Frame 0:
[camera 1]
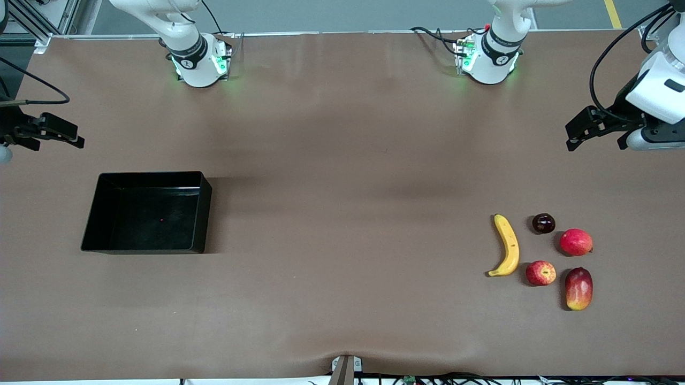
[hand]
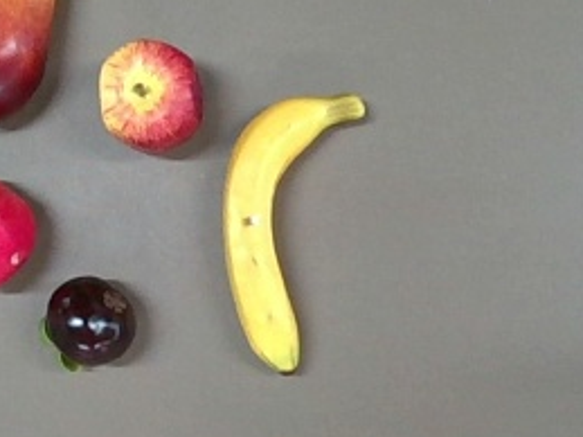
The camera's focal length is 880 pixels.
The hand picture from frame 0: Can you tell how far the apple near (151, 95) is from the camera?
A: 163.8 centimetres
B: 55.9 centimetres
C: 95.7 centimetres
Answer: B
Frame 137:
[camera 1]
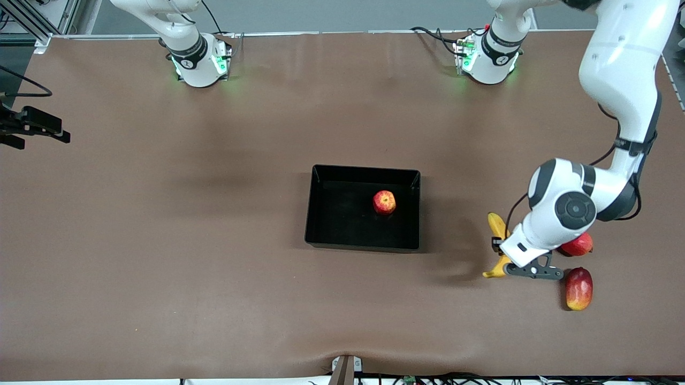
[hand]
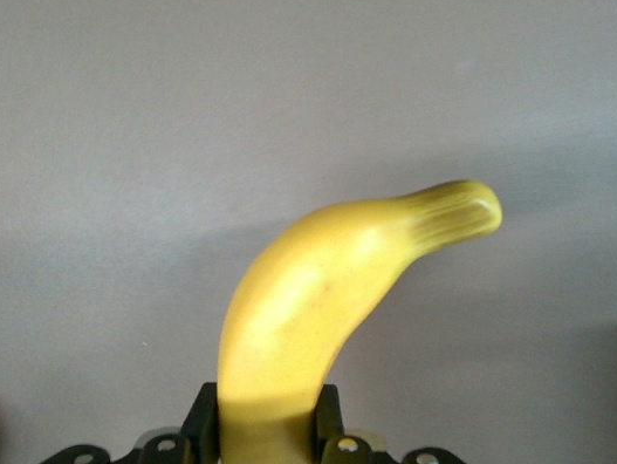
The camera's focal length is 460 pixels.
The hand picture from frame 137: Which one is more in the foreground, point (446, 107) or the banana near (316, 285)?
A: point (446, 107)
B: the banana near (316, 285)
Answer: B
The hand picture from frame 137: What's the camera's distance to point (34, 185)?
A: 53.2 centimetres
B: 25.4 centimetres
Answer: B
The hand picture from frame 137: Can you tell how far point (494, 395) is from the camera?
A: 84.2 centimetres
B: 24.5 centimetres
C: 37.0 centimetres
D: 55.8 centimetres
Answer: B
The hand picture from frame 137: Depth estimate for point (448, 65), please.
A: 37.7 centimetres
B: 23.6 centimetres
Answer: B
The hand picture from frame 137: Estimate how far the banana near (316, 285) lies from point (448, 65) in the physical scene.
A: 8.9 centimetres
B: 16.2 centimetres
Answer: B
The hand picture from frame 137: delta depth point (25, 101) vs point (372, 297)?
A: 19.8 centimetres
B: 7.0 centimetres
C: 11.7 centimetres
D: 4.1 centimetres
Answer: C
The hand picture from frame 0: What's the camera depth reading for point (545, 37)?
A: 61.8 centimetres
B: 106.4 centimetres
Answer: A
